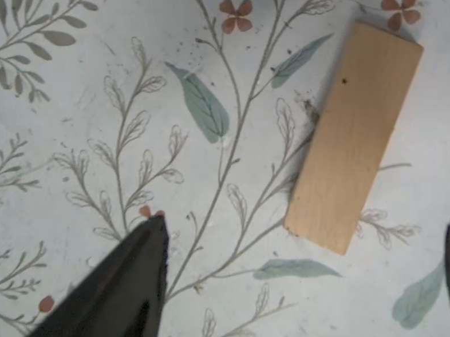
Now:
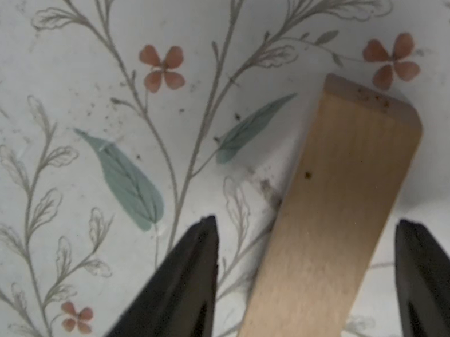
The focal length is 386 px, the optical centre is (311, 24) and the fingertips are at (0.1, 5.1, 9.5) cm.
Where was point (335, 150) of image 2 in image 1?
[363, 62]
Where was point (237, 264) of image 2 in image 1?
[283, 169]
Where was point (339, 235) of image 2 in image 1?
[365, 127]
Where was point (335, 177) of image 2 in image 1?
[363, 82]
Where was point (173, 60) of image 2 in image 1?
[244, 10]
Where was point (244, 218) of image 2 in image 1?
[290, 131]
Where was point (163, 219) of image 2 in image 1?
[228, 133]
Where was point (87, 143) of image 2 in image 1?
[174, 73]
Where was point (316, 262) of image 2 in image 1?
[348, 148]
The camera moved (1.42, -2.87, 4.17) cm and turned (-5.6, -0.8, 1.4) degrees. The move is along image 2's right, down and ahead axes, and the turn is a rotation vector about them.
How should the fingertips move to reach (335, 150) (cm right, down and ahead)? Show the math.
Same point in image 1: (363, 62)
Lens distortion: small
Without the rotation = (363, 62) rotated by (5.6, 0.8, -1.4) degrees = (369, 23)
Disparity in y = 23 - 150 = -127 px
Pixels from centre = 23 - 24 = -1 px
Depth = (focal length * move down - pixels from centre * move ahead) / disparity = (386 * (-2.87) - (-1) * 4.17) / (-127) = (-1107.82 - (-4.17)) / (-127) = -1103.65 / (-127) = 8.7 cm
Right of the camera ≈ 0.5 cm
Down from the camera ≈ 2.7 cm
Offset = (right, down, depth) - fingertips = (0.5, 2.7, 8.7) - (0.1, 5.1, 9.5) = (0.4, -2.4, -0.8) cm
Between the fingers? no
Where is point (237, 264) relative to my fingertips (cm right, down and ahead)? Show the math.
Same point in image 1: (283, 169)
Lens distortion: small
Without the rotation = (283, 169) rotated by (5.6, 0.8, -1.4) degrees = (292, 128)
Disparity in y = 128 - 264 = -136 px
Pixels from centre = 128 - 24 = 104 px
Depth = (focal length * move down - pixels from centre * move ahead) / disparity = (386 * (-2.87) - 104 * 4.17) / (-136) = (-1107.82 - 433.68) / (-136) = -1541.5 / (-136) = 11.3 cm
Right of the camera ≈ -2.2 cm
Down from the camera ≈ 6.6 cm
Offset = (right, down, depth) - fingertips = (-2.2, 6.6, 11.3) - (0.1, 5.1, 9.5) = (-2.3, 1.5, 1.8) cm
Between the fingers? no
